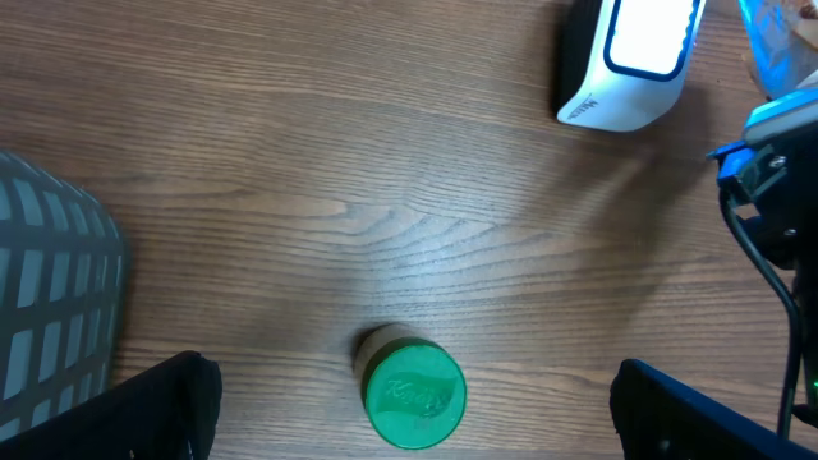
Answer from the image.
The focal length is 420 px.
camera to the white barcode scanner at (629, 37) distance pls
In cm, please. Round it. Spell it out.
Thirty-two centimetres.
Which direction and how far sideways to align the fingertips with the white barcode scanner at (629, 37), in cm? Round it. Spell it out.
Seventeen centimetres right.
In the gripper's frame of reference, is the white barcode scanner at (629, 37) up or down from the jaws' axis, and how much, in cm? Round it. Spell it out.
Seven centimetres up.
